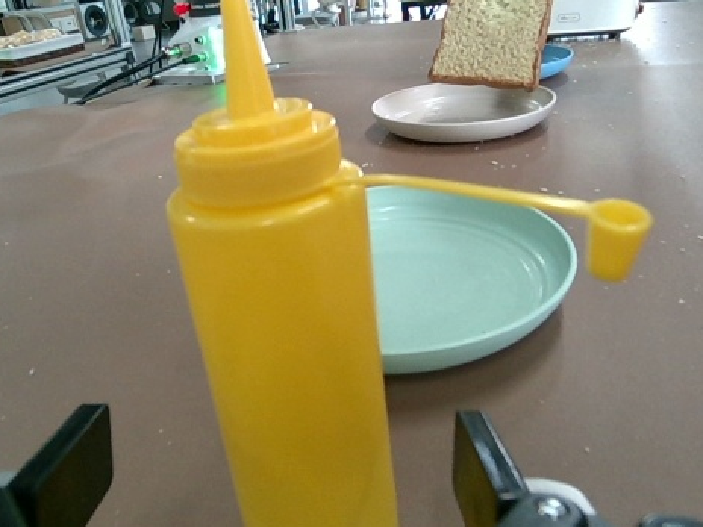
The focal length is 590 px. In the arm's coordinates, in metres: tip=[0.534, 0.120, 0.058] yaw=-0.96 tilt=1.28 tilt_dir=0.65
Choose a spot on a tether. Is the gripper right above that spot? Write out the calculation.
Tether: at (617, 236)
Where the gripper would land: (288, 421)
Offset right in the image ≈ 0.067 m
Offset up in the image ≈ -0.040 m (measured in the arm's xy plane; from this camera angle, the point appears above the landing spot)
Image right, in the arm's axes = (cos(yaw), sin(yaw)) = (cos(-0.96), sin(-0.96)) = (0.574, -0.819)
Image up, in the arm's axes = (-sin(yaw), cos(yaw)) = (0.819, 0.574)
Move = offset right × image right + offset up × image up = 0.067 × (0.574, -0.819) + (-0.040) × (0.819, 0.574) = (0.006, -0.078) m
Target = tip + move = (0.534, 0.120) + (0.006, -0.078) = (0.540, 0.042) m
Distance to move = √(0.006² + (-0.078)²) = 0.078 m
Lined up (within 0.02 m)? 0.078 ≥ 0.02, so no
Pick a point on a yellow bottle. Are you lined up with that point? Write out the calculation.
Yellow bottle: at (285, 341)
Where the gripper would land: (288, 421)
Offset right in the image ≈ 0.006 m
Offset up in the image ≈ -0.018 m (measured in the arm's xy plane; from this camera angle, the point appears above the landing spot)
Image right, in the arm's axes = (cos(yaw), sin(yaw)) = (cos(-0.96), sin(-0.96)) = (0.574, -0.819)
Image up, in the arm's axes = (-sin(yaw), cos(yaw)) = (0.819, 0.574)
Move = offset right × image right + offset up × image up = 0.006 × (0.574, -0.819) + (-0.018) × (0.819, 0.574) = (-0.011, -0.015) m
Target = tip + move = (0.534, 0.120) + (-0.011, -0.015) = (0.523, 0.105) m
Distance to move = √((-0.011)² + (-0.015)²) = 0.019 m
Lined up (within 0.02 m)? 0.019 < 0.02, so yes
